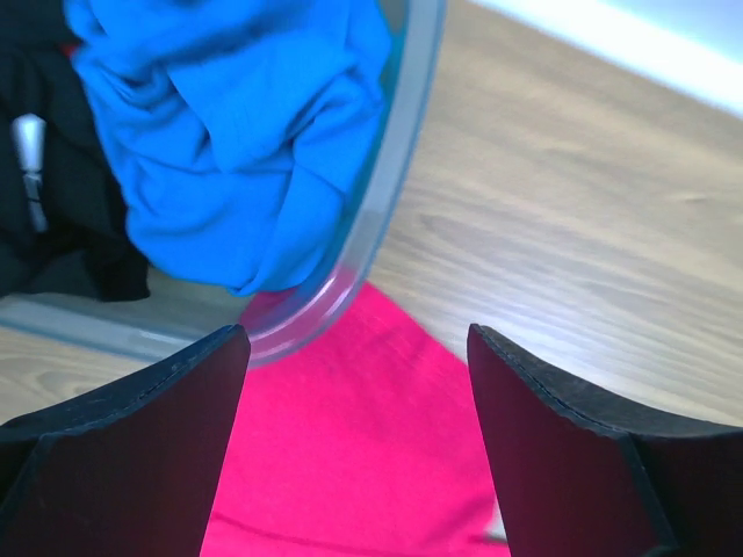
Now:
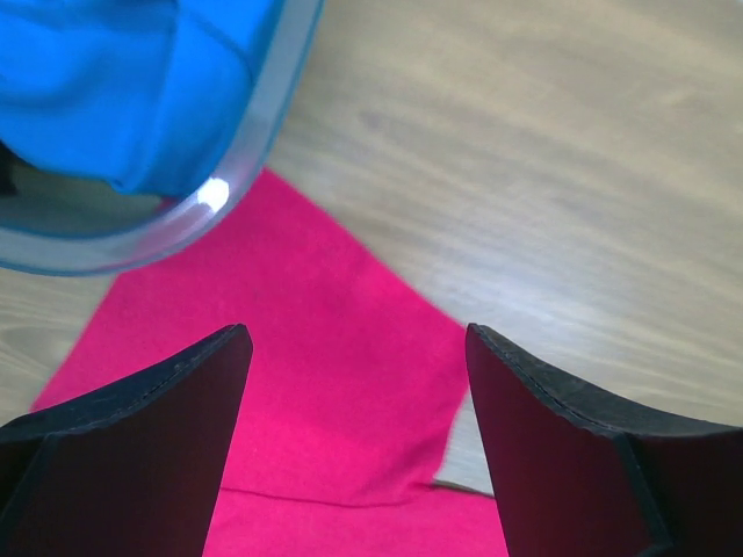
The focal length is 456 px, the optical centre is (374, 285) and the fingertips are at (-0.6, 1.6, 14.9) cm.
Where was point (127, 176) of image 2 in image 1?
[245, 282]
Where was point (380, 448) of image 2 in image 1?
[437, 503]
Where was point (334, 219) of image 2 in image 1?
[399, 306]
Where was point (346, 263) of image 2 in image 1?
[408, 343]
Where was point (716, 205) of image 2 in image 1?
[728, 286]
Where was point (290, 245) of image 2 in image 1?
[362, 328]
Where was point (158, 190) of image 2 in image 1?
[269, 289]
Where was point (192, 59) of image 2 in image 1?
[302, 196]
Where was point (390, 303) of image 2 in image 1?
[446, 377]
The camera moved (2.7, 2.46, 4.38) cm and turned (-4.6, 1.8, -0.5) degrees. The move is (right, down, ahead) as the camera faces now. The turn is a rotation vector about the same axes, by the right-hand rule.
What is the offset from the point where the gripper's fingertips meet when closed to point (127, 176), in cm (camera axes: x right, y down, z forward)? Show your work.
Match in image 1: (245, 282)
Lens distortion: small
Corrected for the turn = (245, 282) rotated by (4.6, -1.8, 0.5) degrees = (229, 244)
Shift in x = 229 - 127 = 102 px
Pixels from centre = 229 - 374 = -145 px
Depth = (focal length · move right - pixels from centre · move ahead) / shift = (456 · 2.7 - (-145) · 4.38) / 102 = (1231.2 - (-635.1)) / 102 = 1866.3 / 102 = 18.3 cm
Right of the camera ≈ -10.1 cm
Down from the camera ≈ -4.4 cm
From the fingertips = (right, down, depth) - fingertips = (-10.1, -4.4, 18.3) - (-0.6, 1.6, 14.9) = (-9.5, -6.0, 3.4) cm
Between the fingers? no
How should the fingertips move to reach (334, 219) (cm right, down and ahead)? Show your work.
Match in image 1: (399, 306)
Lens distortion: small
Corrected for the turn = (399, 306) rotated by (4.6, -1.8, 0.5) degrees = (385, 270)
Shift in x = 385 - 334 = 51 px
Pixels from centre = 385 - 374 = 11 px
Depth = (focal length · move right - pixels from centre · move ahead) / shift = (456 · 2.7 - 11 · 4.38) / 51 = (1231.2 - 48.18) / 51 = 1183.02 / 51 = 23.2 cm
Right of the camera = (x - centre x) · depth / focal length = (334 - 374) · 23.2 / 456 = -2.0 cm
Down from the camera = (y - centre y) · depth / focal length = (219 - 285) · 23.2 / 456 = -3.4 cm
From the fingertips = (right, down, depth) - fingertips = (-2.0, -3.4, 23.2) - (-0.6, 1.6, 14.9) = (-1.4, -5.0, 8.3) cm
Between the fingers? no
